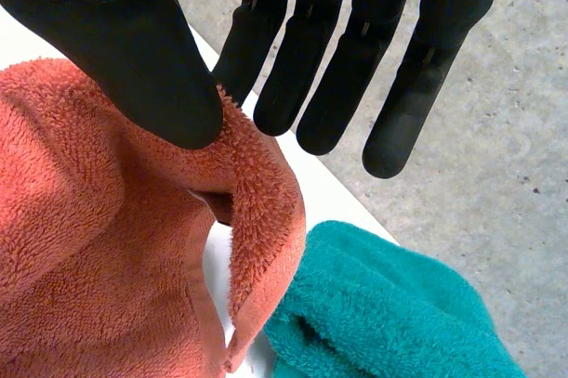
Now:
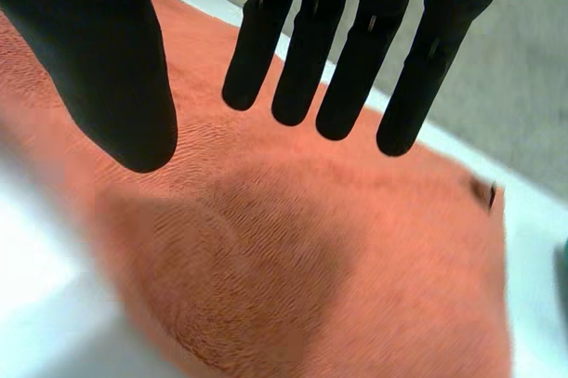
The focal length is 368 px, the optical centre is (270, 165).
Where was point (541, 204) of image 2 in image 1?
[331, 201]
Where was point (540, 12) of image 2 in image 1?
hidden
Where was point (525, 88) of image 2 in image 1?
hidden
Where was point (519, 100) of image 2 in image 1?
hidden
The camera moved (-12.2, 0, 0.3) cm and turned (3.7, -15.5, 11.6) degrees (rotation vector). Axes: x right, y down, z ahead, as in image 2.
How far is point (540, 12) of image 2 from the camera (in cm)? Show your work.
Match in image 1: hidden, so can't triangulate
Depth ~ 50.2 cm
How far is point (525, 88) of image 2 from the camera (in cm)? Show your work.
Match in image 1: hidden, so can't triangulate
Depth ~ 53.5 cm
